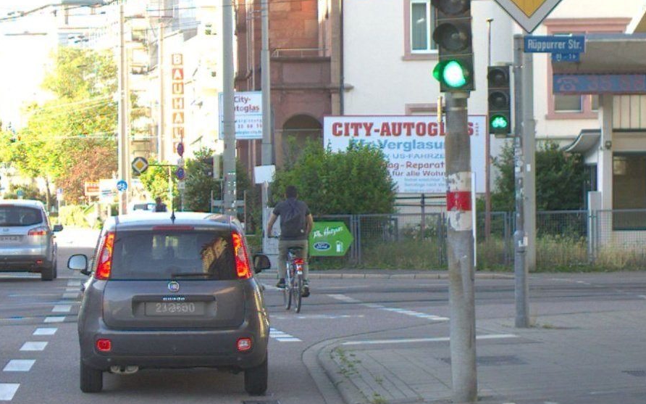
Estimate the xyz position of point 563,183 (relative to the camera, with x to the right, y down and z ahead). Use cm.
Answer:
(637, -48, 6647)

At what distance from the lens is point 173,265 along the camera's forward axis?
20.5 m

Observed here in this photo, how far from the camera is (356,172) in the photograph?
2198 inches

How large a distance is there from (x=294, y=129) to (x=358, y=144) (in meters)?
2.32

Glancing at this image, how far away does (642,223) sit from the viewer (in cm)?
6517

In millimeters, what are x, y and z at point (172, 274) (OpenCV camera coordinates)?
(-1233, 587, 20303)

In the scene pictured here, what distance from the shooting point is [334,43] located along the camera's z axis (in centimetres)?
7804

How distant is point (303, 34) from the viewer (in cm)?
7800

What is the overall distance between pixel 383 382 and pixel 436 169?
1738 inches

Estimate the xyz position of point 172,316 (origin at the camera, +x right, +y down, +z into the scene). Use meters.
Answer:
(-1.23, 0.93, 20.29)

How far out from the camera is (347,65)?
72939 mm

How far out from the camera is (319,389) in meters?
21.4

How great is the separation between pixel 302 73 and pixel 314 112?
46.4 inches

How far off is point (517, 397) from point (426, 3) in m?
54.0

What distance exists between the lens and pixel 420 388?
20683 mm

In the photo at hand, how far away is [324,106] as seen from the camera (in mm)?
72912
